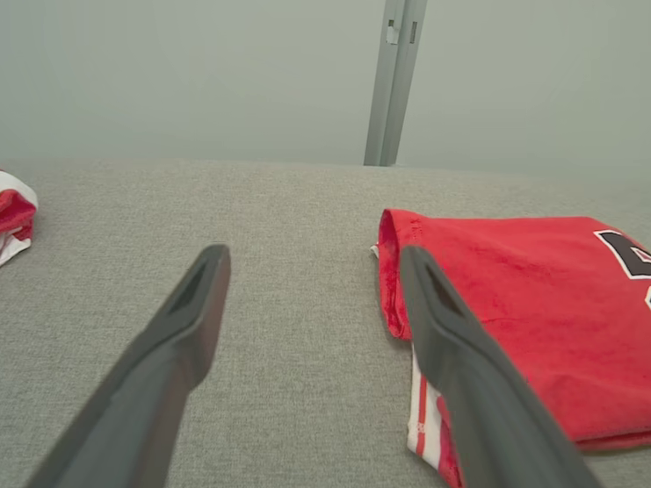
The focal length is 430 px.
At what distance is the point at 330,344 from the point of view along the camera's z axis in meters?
0.259

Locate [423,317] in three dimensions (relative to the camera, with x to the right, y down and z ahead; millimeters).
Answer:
(21, 15, 92)

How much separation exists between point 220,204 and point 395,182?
0.194 meters

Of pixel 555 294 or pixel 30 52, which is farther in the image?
pixel 30 52

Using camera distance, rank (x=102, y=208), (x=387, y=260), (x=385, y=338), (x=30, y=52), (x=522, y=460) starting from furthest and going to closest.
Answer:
1. (x=30, y=52)
2. (x=102, y=208)
3. (x=387, y=260)
4. (x=385, y=338)
5. (x=522, y=460)

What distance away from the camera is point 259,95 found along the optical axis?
2.459 feet

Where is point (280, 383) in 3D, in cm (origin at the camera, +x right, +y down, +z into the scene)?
(-2.5, 7.6, 23.4)

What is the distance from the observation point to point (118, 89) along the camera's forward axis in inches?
28.24

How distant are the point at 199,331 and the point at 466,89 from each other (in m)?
0.822

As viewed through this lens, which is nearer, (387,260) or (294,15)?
(387,260)

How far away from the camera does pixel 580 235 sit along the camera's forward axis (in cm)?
30.3

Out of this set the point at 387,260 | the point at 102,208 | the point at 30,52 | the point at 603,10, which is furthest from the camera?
the point at 603,10

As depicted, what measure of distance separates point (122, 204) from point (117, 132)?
0.468 meters

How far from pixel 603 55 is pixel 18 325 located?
3.130 ft

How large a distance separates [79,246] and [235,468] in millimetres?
212

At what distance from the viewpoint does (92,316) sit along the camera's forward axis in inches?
10.14

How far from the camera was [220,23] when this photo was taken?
68.1 cm

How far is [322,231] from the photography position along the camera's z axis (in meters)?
0.358

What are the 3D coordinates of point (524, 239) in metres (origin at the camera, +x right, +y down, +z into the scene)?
(0.134, -0.004, 0.298)

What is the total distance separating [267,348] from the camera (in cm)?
25.2

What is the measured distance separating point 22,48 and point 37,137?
15.5 cm

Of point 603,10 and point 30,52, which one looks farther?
point 603,10

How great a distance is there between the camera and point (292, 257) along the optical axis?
324mm
